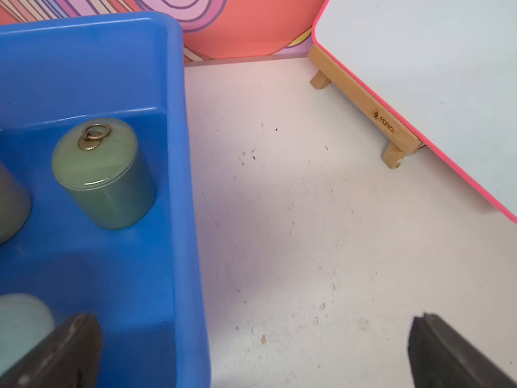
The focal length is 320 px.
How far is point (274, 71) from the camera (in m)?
0.521
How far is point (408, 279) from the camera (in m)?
0.329
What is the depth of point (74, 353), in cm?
8.2
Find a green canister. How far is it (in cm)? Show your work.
Location: (101, 170)
Edge pixels: (82, 123), (123, 227)
Size in the image = sqrt((123 - 82)^2 + (227 - 123)^2) = 112 px
True size ≈ 11.1 cm
Depth = focal length * true size / size in the image = 320 * 11.1 / 112 = 31.7 cm
